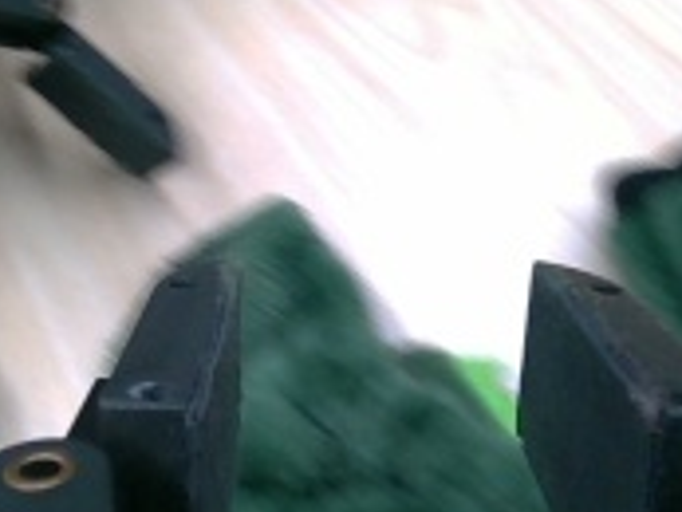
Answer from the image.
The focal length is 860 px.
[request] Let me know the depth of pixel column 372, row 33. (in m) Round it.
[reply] 0.25 meters.
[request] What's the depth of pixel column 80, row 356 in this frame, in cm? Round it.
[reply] 20 centimeters.
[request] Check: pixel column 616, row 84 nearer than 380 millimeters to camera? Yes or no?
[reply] Yes.
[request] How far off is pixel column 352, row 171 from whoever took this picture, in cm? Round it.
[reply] 23 centimeters.
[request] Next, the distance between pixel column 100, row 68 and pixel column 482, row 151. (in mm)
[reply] 100 millimeters.
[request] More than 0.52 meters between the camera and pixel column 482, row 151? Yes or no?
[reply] No.
